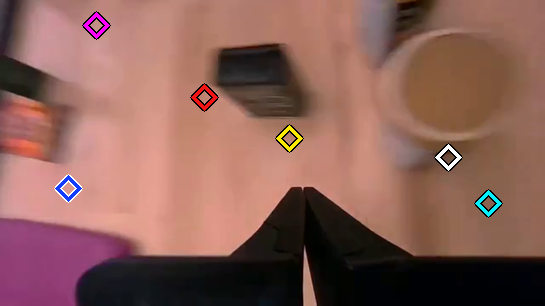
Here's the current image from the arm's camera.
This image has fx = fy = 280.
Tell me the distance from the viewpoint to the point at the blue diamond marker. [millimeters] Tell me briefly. Roughly 351 millimetres from the viewpoint.
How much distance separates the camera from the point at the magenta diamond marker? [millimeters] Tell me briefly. About 390 millimetres.
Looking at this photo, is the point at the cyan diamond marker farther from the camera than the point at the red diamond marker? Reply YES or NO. NO.
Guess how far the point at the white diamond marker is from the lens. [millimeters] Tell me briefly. Close to 225 millimetres.
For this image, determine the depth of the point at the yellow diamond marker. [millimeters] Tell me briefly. 270 millimetres.
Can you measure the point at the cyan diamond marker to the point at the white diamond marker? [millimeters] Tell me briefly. 44 millimetres
